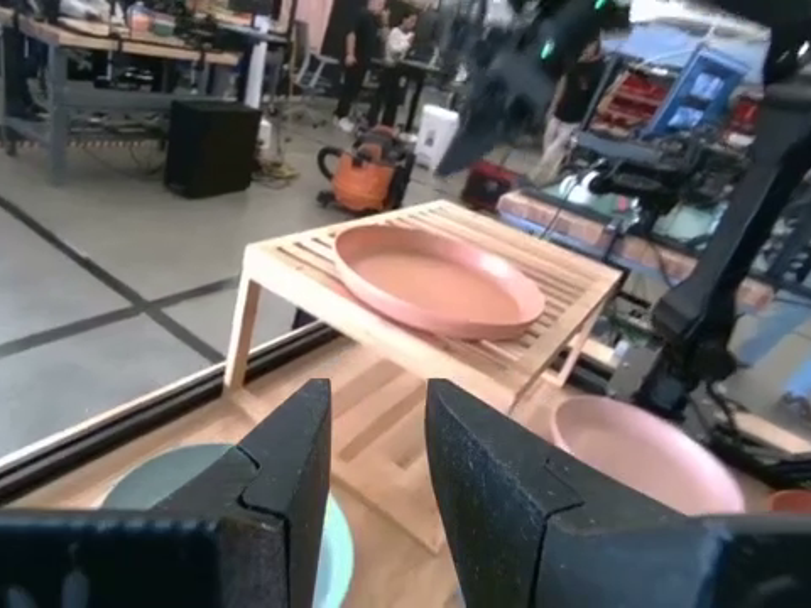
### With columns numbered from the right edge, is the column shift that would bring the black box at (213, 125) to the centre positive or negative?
Negative

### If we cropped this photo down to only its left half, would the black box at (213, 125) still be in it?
Yes

